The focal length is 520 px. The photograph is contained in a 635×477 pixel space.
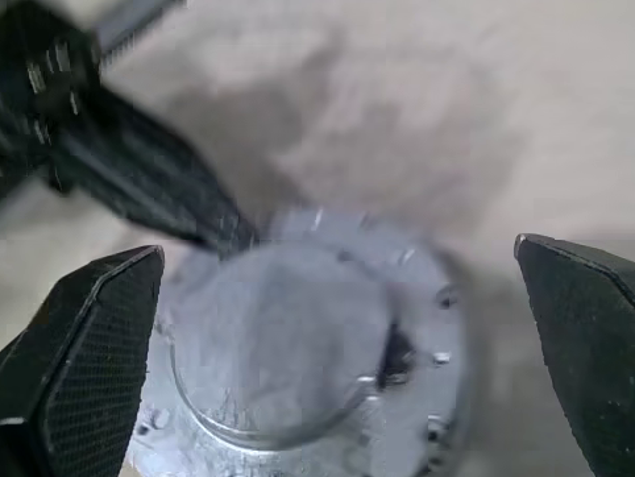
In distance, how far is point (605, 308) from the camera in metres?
0.075

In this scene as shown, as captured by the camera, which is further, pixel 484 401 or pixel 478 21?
pixel 478 21

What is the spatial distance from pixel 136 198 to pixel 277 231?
0.043 m

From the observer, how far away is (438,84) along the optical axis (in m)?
0.247

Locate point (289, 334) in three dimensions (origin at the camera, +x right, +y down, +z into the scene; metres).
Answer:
(-0.007, 0.025, 0.138)

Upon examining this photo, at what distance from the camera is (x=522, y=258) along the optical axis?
0.338ft

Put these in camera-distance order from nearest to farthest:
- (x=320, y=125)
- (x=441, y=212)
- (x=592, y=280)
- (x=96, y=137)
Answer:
(x=592, y=280) → (x=96, y=137) → (x=441, y=212) → (x=320, y=125)

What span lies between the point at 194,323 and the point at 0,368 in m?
0.085

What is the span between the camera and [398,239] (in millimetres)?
157

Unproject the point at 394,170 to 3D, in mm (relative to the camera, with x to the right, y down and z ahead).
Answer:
(33, -29, 220)

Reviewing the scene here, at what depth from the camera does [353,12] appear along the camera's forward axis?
1.004 ft

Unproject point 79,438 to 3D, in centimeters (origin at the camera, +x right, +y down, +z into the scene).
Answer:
(-2.9, 2.5, 6.3)

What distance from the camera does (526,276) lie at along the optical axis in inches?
3.96

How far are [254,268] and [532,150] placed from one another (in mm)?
126

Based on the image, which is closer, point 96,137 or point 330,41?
point 96,137

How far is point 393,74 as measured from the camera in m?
0.261

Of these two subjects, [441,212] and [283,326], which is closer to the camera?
[283,326]

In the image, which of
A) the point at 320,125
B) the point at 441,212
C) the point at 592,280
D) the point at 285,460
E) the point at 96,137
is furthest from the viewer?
the point at 320,125

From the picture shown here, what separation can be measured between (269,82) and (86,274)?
227mm

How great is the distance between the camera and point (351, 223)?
0.531 feet

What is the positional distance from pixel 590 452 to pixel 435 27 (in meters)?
0.246

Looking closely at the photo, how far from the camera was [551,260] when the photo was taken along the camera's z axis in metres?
0.091

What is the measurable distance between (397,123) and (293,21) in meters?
0.125
